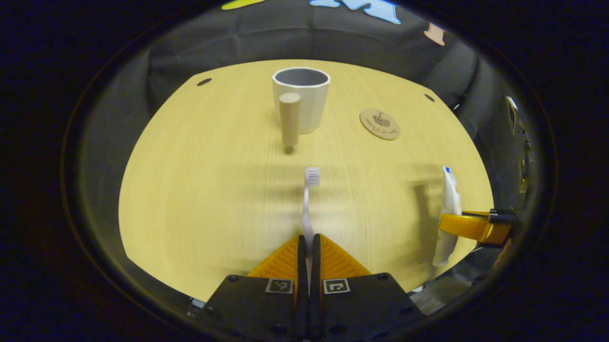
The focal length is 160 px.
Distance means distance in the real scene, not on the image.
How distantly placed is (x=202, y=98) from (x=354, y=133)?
37.9 centimetres

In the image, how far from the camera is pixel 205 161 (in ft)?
0.676

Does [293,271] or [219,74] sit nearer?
[293,271]

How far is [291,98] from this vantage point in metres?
0.136

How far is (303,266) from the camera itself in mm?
85

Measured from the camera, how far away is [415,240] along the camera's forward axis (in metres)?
0.170

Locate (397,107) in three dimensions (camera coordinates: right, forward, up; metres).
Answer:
(0.243, 0.307, 0.197)

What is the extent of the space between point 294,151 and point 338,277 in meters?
0.192

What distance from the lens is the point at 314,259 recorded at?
0.095 m

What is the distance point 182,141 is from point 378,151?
1.203ft

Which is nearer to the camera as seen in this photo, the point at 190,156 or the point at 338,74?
the point at 190,156

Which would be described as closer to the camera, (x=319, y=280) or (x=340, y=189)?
(x=319, y=280)

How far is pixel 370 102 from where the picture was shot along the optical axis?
29.9 centimetres

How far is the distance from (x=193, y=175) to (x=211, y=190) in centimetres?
4.9

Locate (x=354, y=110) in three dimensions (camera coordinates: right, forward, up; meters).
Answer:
(0.104, 0.280, 0.149)

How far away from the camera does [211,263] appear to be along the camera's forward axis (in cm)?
14.1

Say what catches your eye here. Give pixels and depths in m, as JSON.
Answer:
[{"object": "white cup", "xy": [305, 97], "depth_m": 0.168}, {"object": "toothbrush", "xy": [308, 227], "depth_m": 0.142}, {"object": "round coaster", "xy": [379, 123], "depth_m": 0.269}, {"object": "wooden desktop", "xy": [200, 190], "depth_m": 0.185}]

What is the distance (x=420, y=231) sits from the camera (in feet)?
0.579
